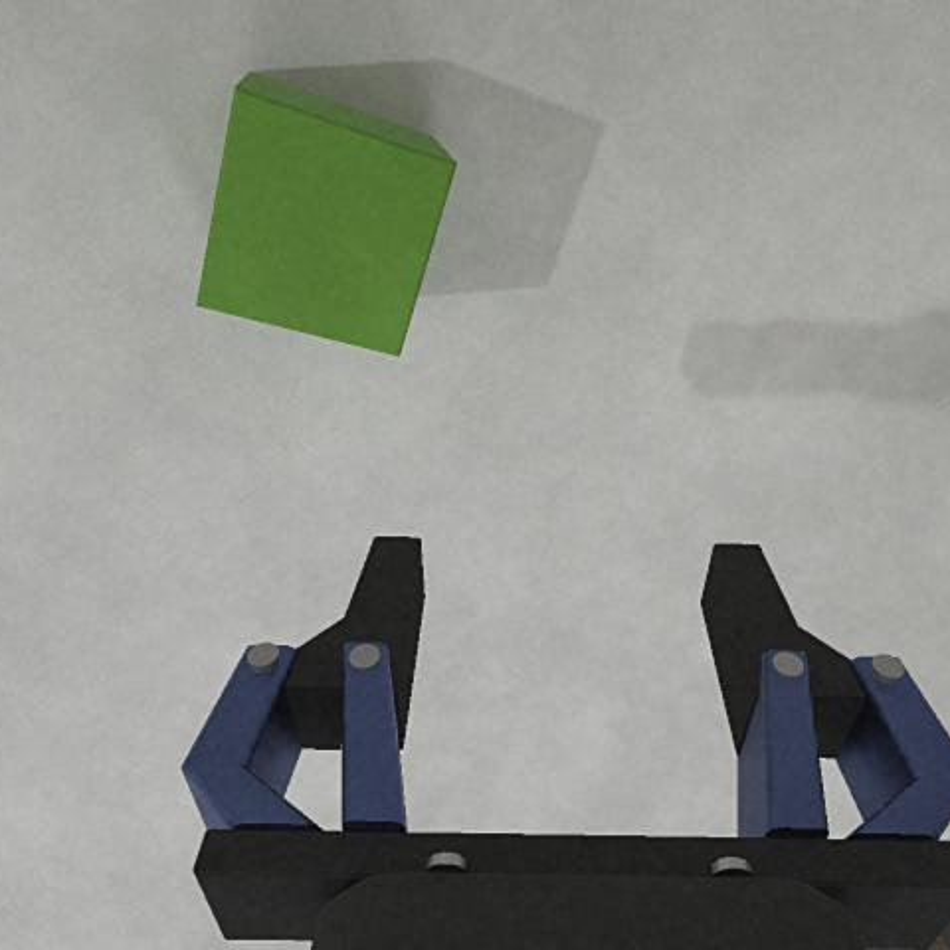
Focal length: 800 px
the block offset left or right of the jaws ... left 4.9 cm
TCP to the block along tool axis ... 5.3 cm
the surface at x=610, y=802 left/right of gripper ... right
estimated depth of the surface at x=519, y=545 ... 27.0 cm
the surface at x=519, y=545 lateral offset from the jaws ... left 1.0 cm
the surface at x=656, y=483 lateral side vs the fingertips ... right
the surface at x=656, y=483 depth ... 27.0 cm
